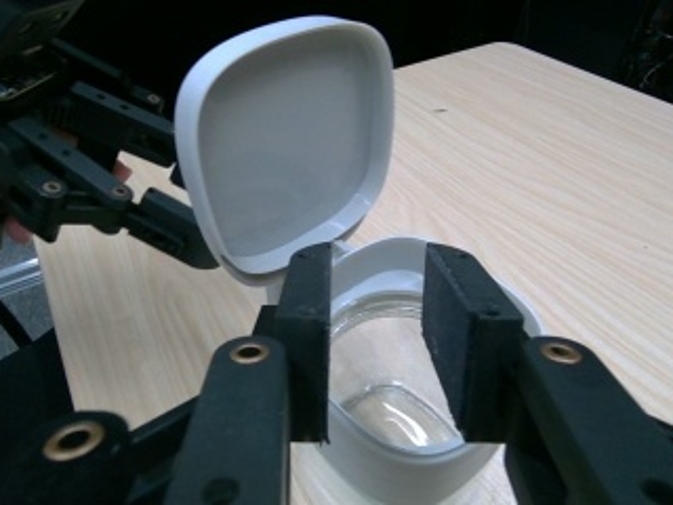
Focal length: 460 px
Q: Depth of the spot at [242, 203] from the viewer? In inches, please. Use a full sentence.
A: Measured from the camera, the spot at [242, 203] is 5.9 inches away.
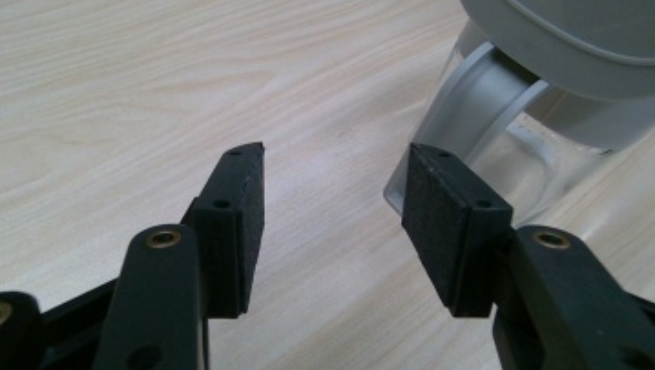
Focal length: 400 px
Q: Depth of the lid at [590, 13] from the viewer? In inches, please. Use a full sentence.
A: Measured from the camera, the lid at [590, 13] is 3.9 inches away.
